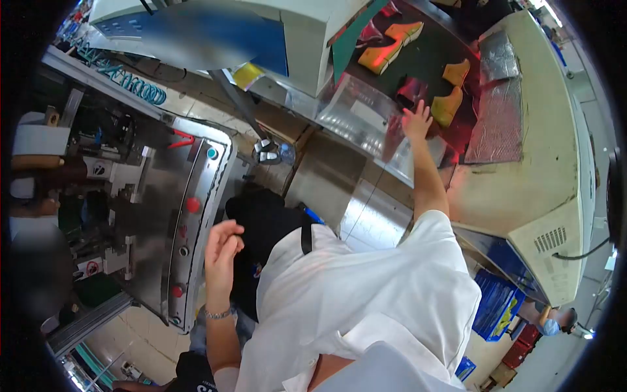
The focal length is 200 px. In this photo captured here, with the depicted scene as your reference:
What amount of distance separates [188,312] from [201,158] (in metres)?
0.493

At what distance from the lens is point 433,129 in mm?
650

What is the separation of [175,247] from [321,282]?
17.44 inches

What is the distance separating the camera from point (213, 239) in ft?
0.990

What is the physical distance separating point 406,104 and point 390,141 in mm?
159

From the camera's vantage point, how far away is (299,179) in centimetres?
129.1

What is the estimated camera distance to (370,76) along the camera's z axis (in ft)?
2.130

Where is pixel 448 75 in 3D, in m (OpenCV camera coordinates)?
(0.630, -0.587, 0.666)

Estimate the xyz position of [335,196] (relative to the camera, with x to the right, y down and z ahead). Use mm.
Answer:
(136, -21, 1413)

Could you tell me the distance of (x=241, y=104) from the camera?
708 millimetres

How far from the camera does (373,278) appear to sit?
244mm

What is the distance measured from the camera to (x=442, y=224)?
293 millimetres

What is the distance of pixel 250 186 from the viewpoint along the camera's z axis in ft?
3.620

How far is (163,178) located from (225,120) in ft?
3.315

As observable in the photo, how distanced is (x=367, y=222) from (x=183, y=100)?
1809 millimetres

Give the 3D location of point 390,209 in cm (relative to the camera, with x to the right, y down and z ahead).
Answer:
(57.1, 7.7, 147.0)

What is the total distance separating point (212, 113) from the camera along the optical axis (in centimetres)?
130.0
